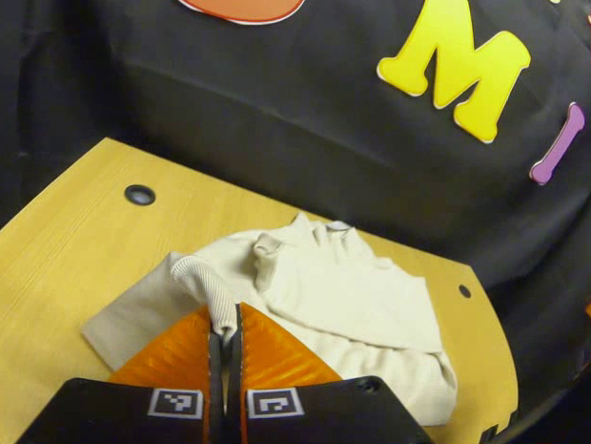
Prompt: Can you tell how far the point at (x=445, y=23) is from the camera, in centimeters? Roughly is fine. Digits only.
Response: 42

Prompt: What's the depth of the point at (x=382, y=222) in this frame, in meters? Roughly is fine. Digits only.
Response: 0.72

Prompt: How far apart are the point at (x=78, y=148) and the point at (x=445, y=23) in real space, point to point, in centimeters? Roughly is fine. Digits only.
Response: 84

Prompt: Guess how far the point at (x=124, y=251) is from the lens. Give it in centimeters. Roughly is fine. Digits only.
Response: 34

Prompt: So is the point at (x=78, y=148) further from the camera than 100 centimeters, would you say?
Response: No.

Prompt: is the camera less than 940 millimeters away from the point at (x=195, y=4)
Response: Yes.

